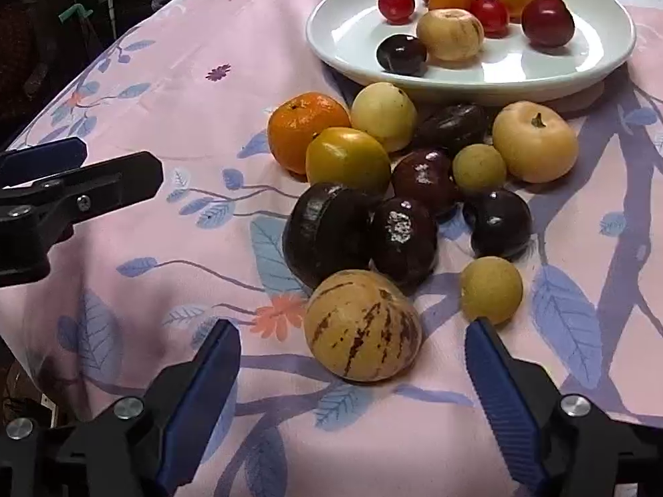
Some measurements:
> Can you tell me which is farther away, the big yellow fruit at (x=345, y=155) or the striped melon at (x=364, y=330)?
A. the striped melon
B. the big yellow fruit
B
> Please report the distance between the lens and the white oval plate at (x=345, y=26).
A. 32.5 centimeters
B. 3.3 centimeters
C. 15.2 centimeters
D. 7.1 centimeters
A
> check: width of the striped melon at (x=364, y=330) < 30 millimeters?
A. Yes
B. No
B
